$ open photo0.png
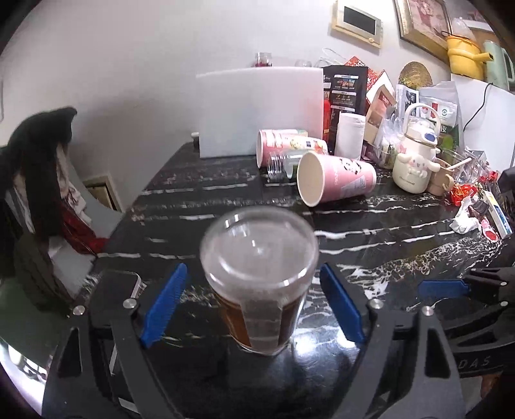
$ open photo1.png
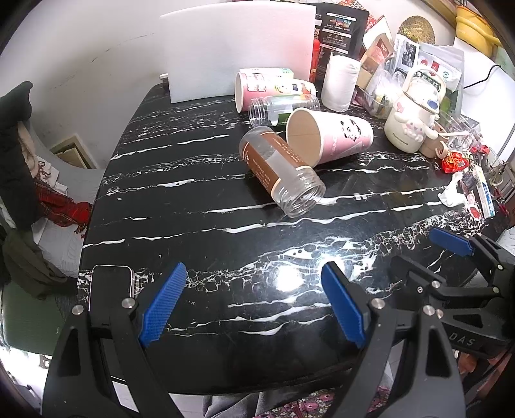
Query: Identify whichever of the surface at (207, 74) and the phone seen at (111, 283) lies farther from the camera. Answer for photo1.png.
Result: The surface at (207, 74)
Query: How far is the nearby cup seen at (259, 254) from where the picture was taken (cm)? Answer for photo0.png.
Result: 9.2 centimetres
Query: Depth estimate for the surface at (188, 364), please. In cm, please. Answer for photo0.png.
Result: 13.1 centimetres
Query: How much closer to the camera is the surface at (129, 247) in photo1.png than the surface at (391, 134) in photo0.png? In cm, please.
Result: 16.1 centimetres
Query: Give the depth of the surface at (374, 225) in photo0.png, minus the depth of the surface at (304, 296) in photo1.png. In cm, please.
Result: 8.4 centimetres
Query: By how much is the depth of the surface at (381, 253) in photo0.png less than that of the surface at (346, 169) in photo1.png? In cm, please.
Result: 7.1 centimetres
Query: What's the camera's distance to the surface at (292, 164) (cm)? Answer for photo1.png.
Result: 21.7 centimetres
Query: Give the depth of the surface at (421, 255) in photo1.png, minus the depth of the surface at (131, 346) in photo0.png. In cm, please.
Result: 16.6 centimetres
